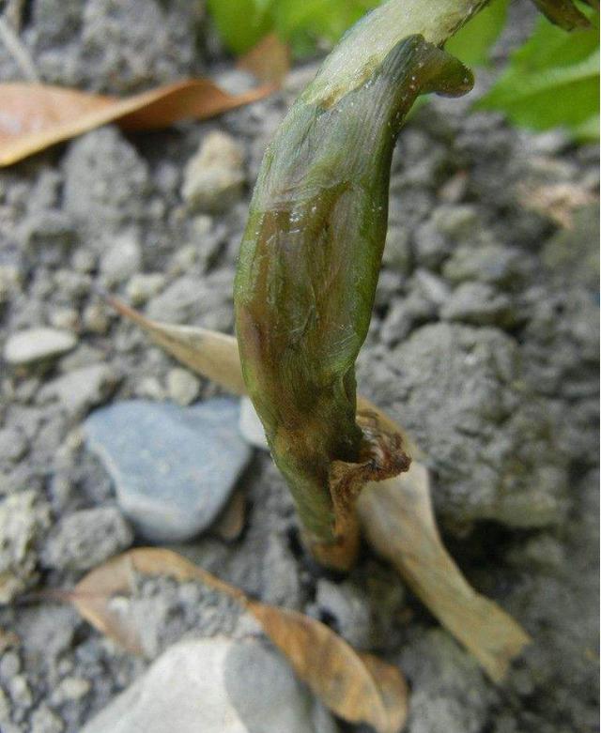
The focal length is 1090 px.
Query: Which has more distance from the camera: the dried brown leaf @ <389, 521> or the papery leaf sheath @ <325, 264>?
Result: the dried brown leaf
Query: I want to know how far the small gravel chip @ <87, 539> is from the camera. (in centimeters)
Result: 17.7 cm
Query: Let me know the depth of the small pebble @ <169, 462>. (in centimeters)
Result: 18.5 cm
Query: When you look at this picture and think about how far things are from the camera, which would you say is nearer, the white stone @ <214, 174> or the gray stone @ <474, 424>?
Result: the gray stone
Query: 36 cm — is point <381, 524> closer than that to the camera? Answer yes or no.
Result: yes
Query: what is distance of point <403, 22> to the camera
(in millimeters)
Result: 127 mm
